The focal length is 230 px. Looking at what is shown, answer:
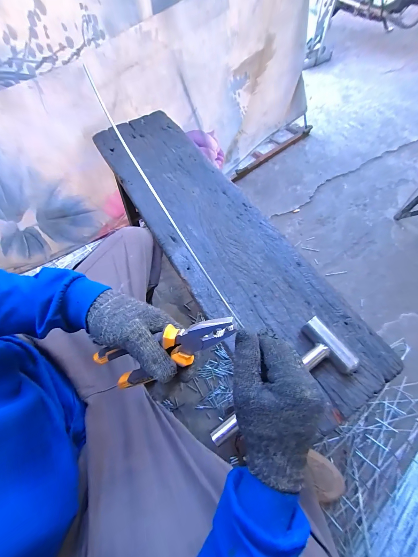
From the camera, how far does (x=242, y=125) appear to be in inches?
44.00

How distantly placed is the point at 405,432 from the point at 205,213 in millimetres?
823

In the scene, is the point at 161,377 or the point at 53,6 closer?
the point at 161,377

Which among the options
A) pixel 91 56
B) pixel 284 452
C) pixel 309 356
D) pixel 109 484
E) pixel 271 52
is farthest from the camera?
pixel 271 52

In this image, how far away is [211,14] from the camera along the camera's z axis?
78.7cm

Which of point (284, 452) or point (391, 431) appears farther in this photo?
point (391, 431)

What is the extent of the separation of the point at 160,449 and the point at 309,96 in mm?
1951

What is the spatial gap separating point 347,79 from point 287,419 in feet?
7.151

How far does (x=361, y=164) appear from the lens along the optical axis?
46.86 inches

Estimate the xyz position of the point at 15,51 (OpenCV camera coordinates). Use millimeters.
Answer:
(-482, -566, 580)

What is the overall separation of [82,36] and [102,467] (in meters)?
1.012

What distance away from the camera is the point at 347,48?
1749 mm

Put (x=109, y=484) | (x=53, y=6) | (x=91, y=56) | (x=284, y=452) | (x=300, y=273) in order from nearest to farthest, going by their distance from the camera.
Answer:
(x=284, y=452)
(x=109, y=484)
(x=300, y=273)
(x=53, y=6)
(x=91, y=56)

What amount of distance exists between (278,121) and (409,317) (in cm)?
113.0

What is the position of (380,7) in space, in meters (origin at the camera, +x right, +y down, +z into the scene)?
(1.090, -1.724, 1.479)

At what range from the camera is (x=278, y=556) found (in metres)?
0.192

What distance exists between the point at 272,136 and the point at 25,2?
1093 millimetres

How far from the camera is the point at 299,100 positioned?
3.923 ft

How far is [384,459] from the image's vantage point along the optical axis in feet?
2.076

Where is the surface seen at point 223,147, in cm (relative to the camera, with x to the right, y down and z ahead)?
(6.8, -60.8, 107.6)

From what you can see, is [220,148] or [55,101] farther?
[220,148]

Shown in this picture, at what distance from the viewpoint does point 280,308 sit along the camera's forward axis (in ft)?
1.483

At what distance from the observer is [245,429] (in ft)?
0.757
